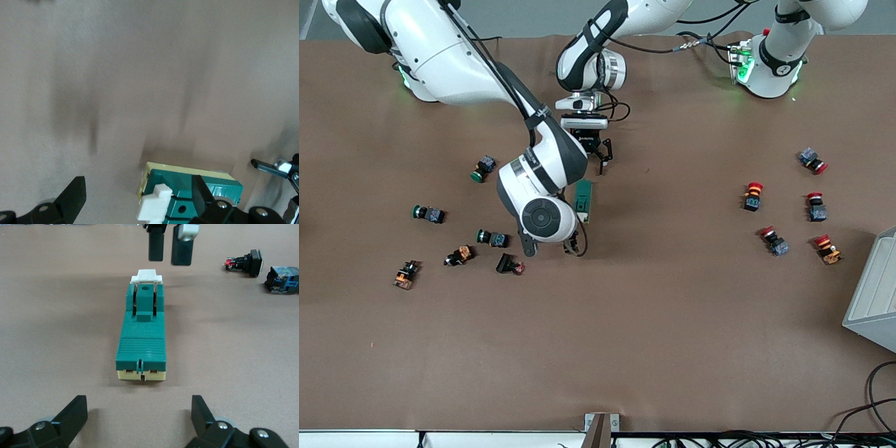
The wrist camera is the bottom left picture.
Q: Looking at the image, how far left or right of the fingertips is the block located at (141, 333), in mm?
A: right by 1 millimetre
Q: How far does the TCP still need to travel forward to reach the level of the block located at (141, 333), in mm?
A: 15 millimetres
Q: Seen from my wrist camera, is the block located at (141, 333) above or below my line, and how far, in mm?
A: up by 66 millimetres
